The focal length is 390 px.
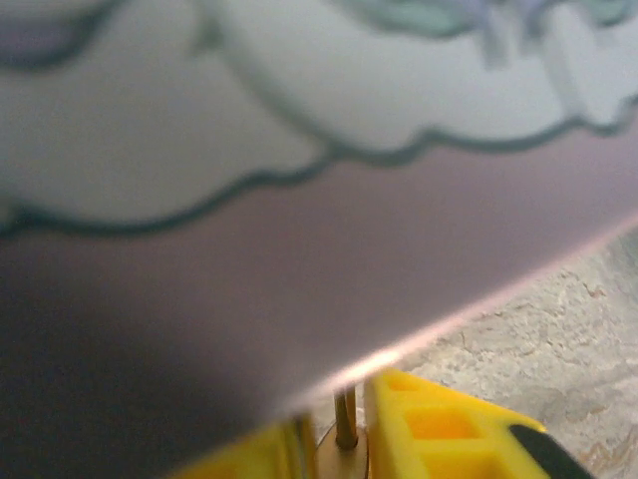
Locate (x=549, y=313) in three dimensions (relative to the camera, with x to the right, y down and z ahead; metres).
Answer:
(0.085, 0.028, 0.146)

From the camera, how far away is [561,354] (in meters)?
0.147

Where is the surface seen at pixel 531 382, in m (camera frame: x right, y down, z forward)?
(0.074, 0.051, 0.138)

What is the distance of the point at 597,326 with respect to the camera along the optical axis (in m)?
0.160

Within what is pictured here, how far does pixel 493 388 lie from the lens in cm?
12.9

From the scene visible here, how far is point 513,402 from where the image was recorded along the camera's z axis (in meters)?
0.133

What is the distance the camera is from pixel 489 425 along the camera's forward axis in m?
0.062

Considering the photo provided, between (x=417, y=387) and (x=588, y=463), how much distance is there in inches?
4.99

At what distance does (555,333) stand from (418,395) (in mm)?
102

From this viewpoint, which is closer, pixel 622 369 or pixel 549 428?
pixel 549 428

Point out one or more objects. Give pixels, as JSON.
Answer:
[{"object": "padlock", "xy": [346, 417]}]

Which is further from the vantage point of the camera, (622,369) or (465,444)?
(622,369)

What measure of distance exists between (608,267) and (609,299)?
0.54 inches

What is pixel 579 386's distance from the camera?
5.96 inches

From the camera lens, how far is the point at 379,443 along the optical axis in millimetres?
63

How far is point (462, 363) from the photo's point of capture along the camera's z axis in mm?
123

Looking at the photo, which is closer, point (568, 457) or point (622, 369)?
point (568, 457)

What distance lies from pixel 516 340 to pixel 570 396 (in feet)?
0.127
